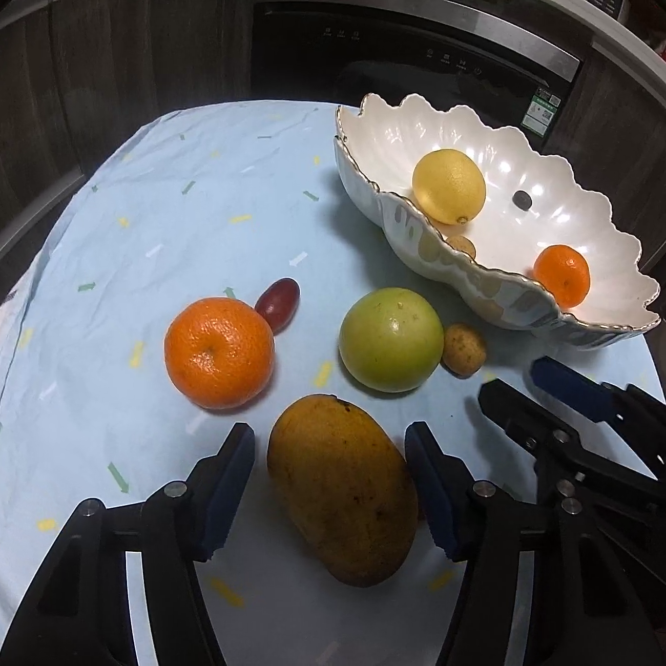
Q1. For my lab report, what is the width of the green apple? Roughly is fine.
A1. 5 cm

